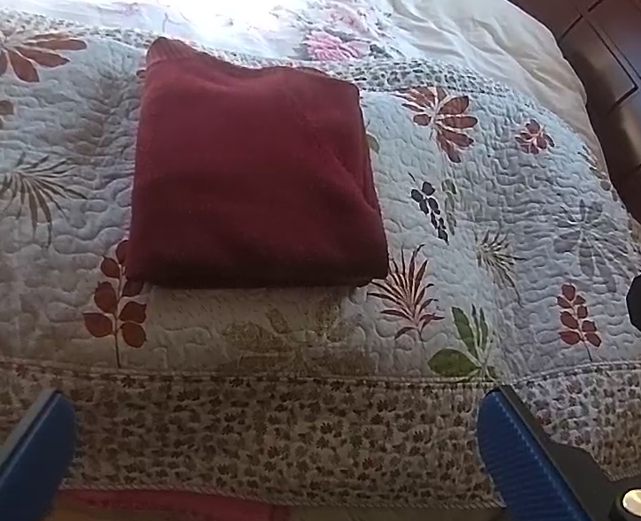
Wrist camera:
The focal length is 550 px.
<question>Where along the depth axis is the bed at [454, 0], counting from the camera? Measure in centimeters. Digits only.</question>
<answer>135.0</answer>
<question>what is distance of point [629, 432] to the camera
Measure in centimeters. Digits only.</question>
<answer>60.4</answer>
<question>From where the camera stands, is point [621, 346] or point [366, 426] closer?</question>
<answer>point [366, 426]</answer>
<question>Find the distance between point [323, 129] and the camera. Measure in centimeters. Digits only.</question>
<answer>53.5</answer>
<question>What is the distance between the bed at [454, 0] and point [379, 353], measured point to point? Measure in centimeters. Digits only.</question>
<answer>119.9</answer>
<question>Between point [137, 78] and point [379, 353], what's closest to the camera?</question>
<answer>point [379, 353]</answer>
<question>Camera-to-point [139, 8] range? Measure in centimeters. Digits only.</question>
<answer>104.3</answer>
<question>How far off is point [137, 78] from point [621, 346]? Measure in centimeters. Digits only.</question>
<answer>72.5</answer>
